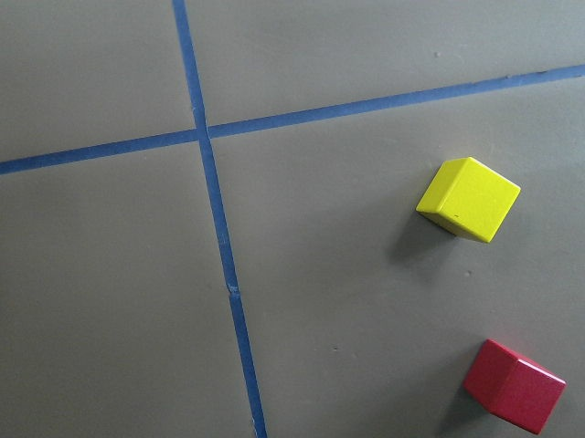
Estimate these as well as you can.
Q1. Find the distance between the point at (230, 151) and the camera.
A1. 353 mm

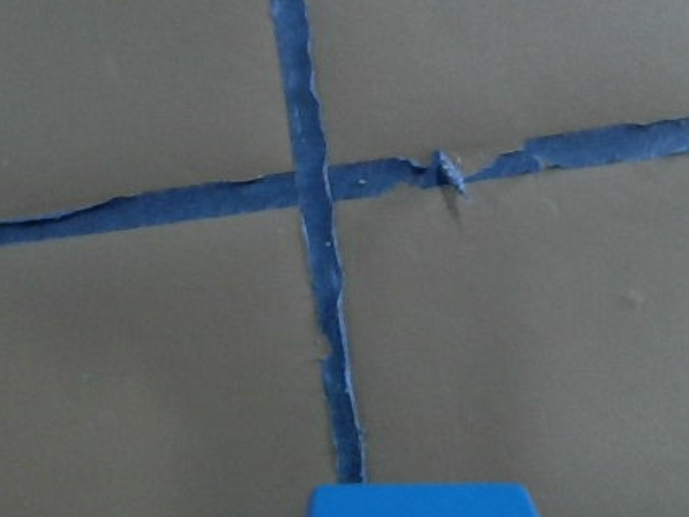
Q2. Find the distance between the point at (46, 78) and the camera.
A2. 218 mm

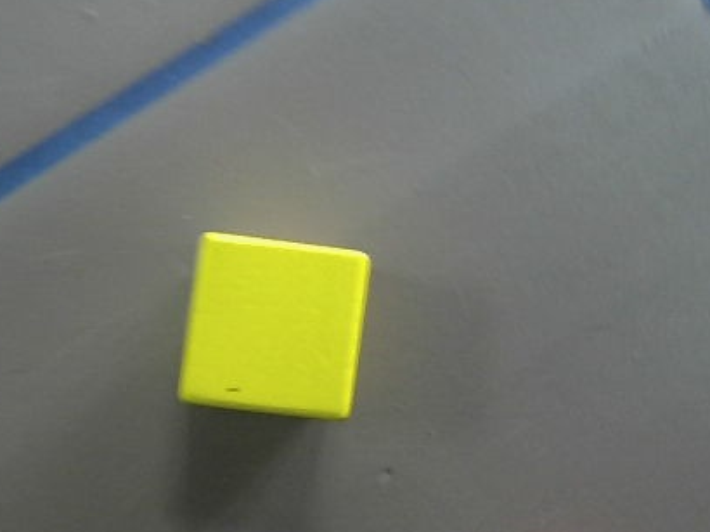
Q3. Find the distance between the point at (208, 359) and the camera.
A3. 227 mm

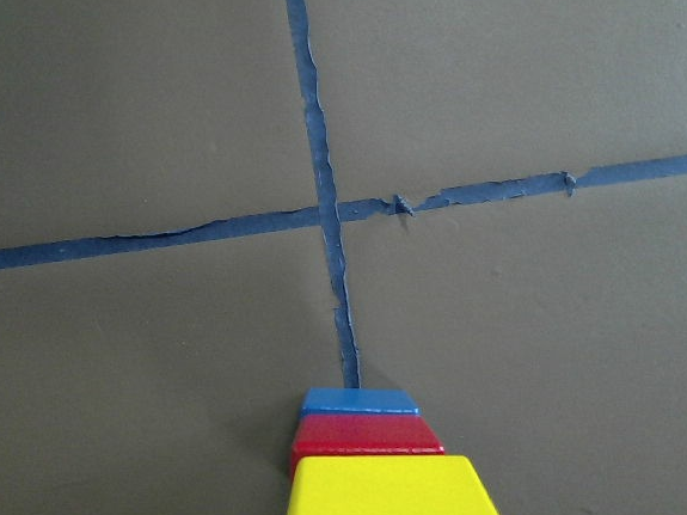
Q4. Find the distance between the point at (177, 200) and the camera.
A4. 282 mm

